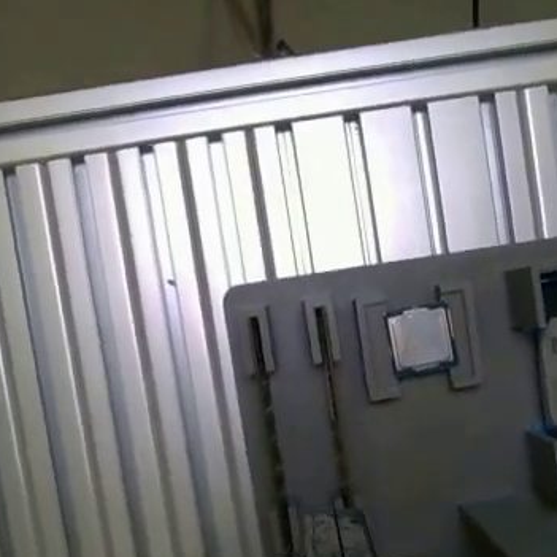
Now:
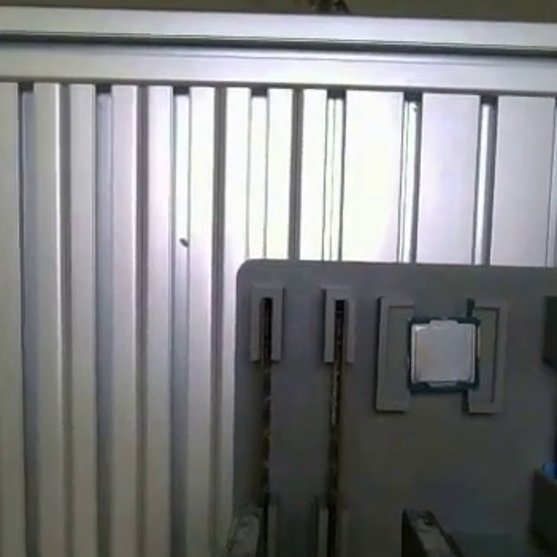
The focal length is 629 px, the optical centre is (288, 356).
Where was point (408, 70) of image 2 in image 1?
[342, 95]
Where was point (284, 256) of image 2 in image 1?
[263, 278]
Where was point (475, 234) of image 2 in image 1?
[430, 227]
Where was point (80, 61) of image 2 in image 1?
[52, 140]
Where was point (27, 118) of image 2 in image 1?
[14, 198]
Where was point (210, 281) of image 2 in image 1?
[200, 313]
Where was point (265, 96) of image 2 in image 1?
[221, 140]
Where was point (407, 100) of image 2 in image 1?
[346, 121]
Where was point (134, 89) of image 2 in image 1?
[104, 156]
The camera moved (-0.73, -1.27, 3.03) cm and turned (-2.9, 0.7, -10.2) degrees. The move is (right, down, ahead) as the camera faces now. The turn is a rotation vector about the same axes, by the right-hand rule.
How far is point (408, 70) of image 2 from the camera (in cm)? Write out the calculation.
Match in image 1: (342, 95)
Lens distortion: small
With the camera's turn undone = (342, 95) rotated by (2.9, -0.7, 10.2) degrees = (385, 71)
Disparity in x = 385 − 408 = -23 px
Pixels from centre = 385 − 288 = 97 px
Depth = (focal length × move right − pixels from centre × move ahead) ÷ disparity = (629 × (-0.73) − 97 × 3.03) ÷ (-23) = (-459.17 − 293.91) ÷ (-23) = -753.08 ÷ (-23) = 32.7 cm
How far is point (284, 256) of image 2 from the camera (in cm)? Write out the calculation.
Match in image 1: (263, 278)
Lens distortion: small
With the camera's turn undone = (263, 278) rotated by (2.9, -0.7, 10.2) degrees = (272, 242)
Disparity in y = 242 − 256 = -14 px
Pixels from centre = 242 − 356 = -114 px
Depth = (focal length × move down − pixels from centre × move ahead) ÷ disparity = (629 × (-1.27) − (-114) × 3.03) ÷ (-14) = (-798.83 − (-345.42)) ÷ (-14) = -453.41 ÷ (-14) = 32.4 cm
